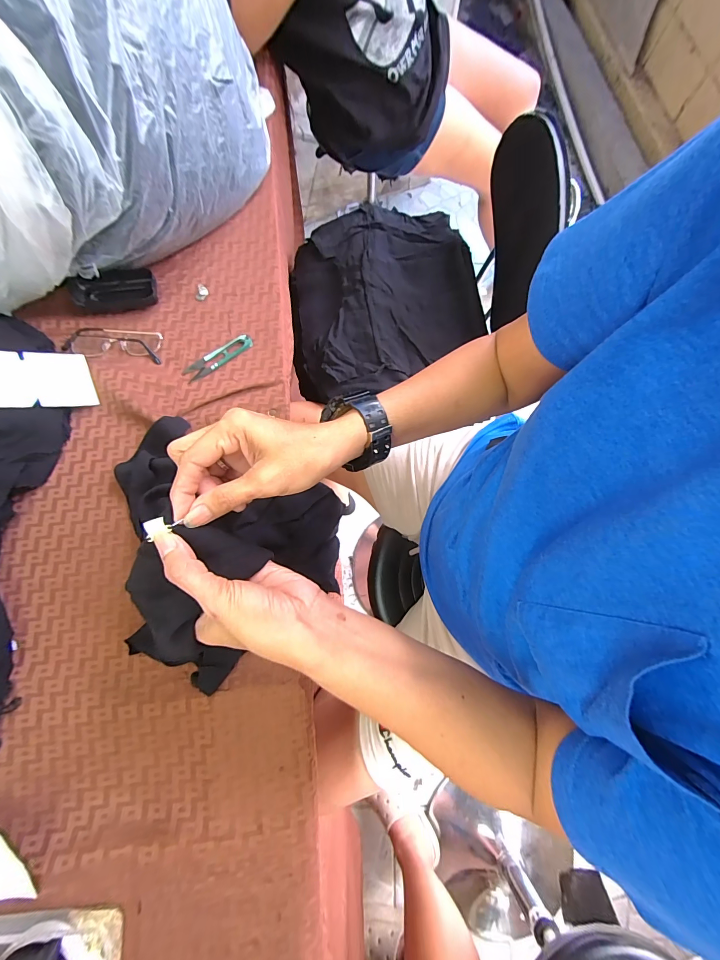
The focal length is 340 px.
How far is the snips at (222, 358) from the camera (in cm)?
47.2
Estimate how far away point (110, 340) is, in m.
0.451
